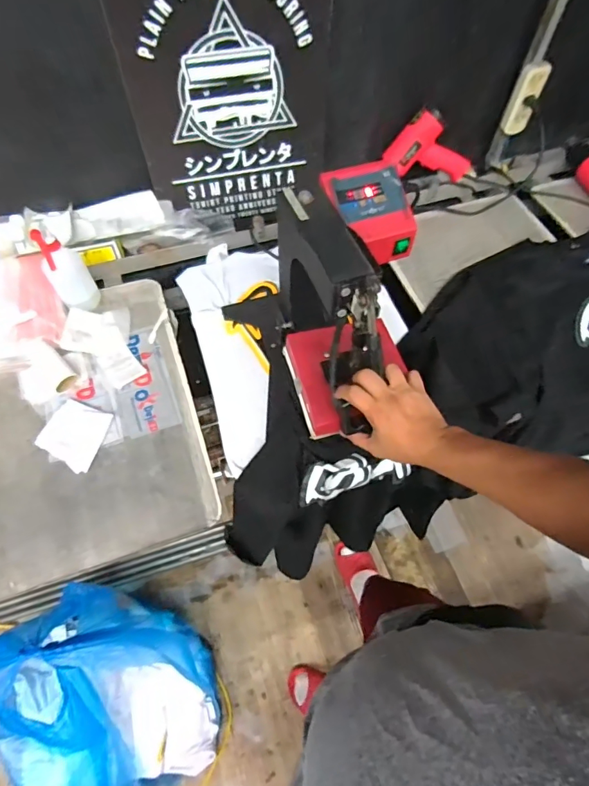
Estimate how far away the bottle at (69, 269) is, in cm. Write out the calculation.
Opposite edges: (37, 227), (87, 310)
Real span ~ 17.8 cm
Apparent span = sqrt((87 - 37)**2 + (310 - 227)**2) = 97 px
Focal length ~ 430 px
Distance = focal length * real span / apparent span = 430 * 17.8 / 97 = 78.9 cm
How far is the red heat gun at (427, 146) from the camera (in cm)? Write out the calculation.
Opposite edges: (414, 117), (457, 182)
Real span ~ 19.2 cm
Apparent span = sqrt((457 - 414)**2 + (182 - 117)**2) = 78 px
Distance = focal length * real span / apparent span = 430 * 19.2 / 78 = 105.8 cm
